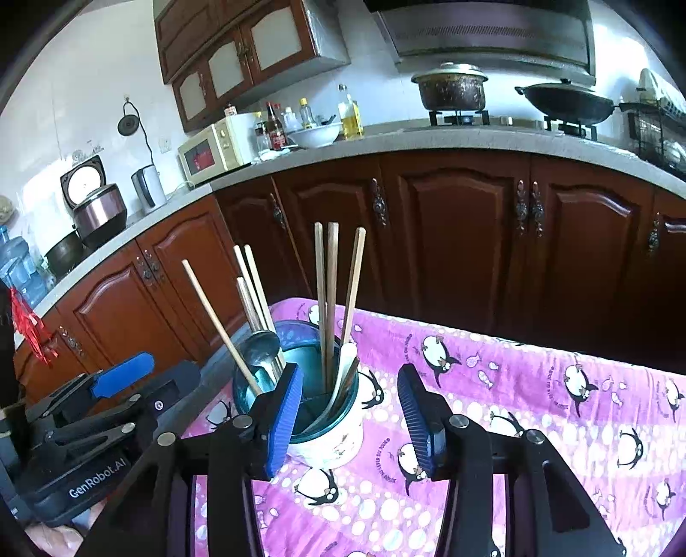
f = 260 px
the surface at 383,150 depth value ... 59.0 cm
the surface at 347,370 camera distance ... 21.8 cm
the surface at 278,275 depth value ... 114.7 cm
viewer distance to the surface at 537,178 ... 44.9 cm
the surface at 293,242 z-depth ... 97.2 cm
